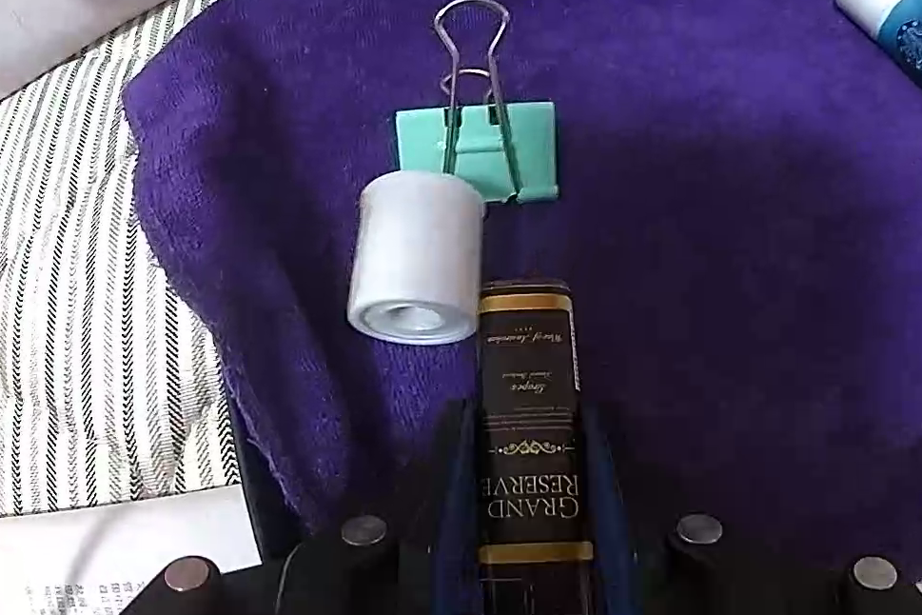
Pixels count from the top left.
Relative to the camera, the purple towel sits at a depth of 146 mm.
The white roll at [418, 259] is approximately 27 mm in width.
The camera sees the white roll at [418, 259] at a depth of 119 mm.
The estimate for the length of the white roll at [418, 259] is 38 mm.
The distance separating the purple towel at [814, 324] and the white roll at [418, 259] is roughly 106 mm.
